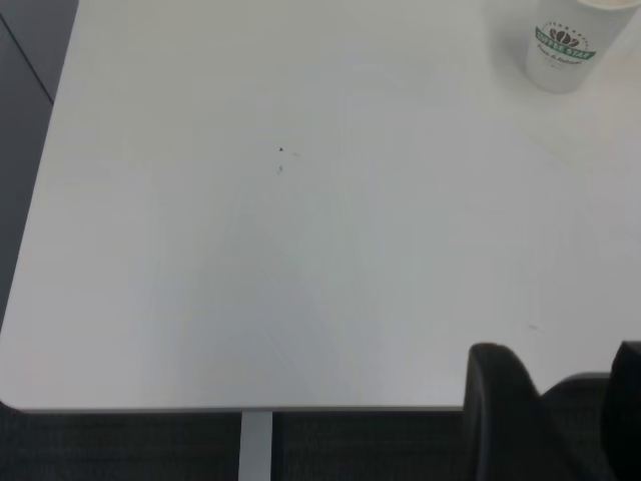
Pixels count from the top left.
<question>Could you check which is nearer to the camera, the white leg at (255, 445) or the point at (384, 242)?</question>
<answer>The point at (384, 242).</answer>
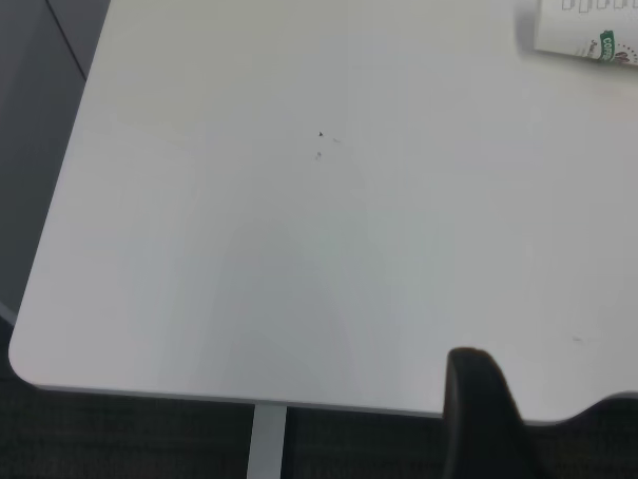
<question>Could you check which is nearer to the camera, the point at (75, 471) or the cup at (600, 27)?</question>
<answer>The cup at (600, 27).</answer>
